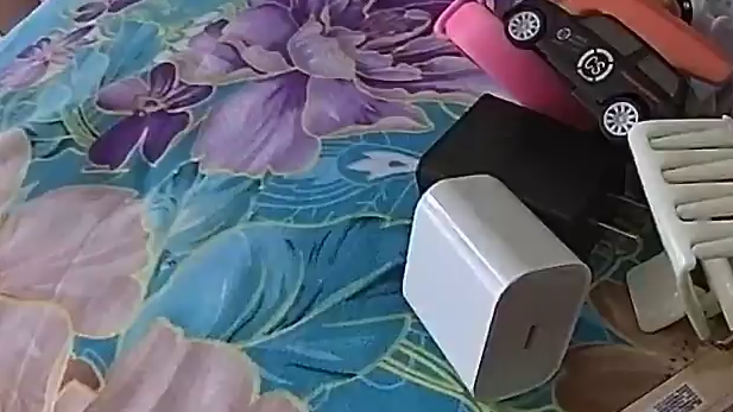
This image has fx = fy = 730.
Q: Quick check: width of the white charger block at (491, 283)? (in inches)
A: 2.1
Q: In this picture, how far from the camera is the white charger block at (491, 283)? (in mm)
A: 163
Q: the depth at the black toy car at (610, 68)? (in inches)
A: 7.6
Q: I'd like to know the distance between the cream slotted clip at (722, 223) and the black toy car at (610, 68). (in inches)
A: 2.4
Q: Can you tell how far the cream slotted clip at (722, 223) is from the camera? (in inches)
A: 6.3
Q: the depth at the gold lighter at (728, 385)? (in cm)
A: 16.0
